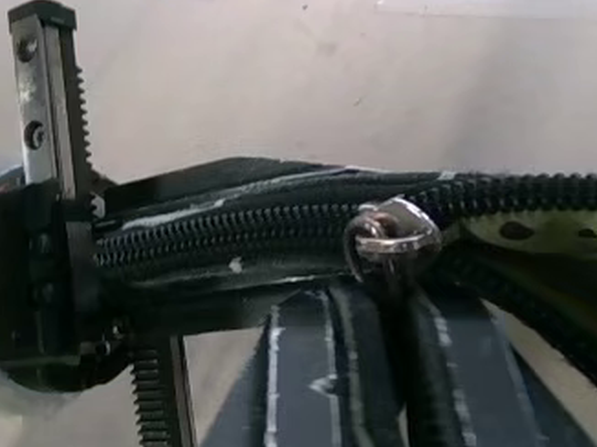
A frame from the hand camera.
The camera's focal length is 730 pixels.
more remote of the surface at <57, 255> and the surface at <423, 116>: the surface at <423, 116>
camera-to-surface at <271, 365> distance: 71 mm
foreground pick, the surface at <328, 85> vs the surface at <390, 359>: the surface at <390, 359>
depth of the surface at <54, 94>: 149 mm
lens-to-surface at <575, 132> distance: 217 mm
range the surface at <328, 85> to the surface at <57, 255>: 175 mm
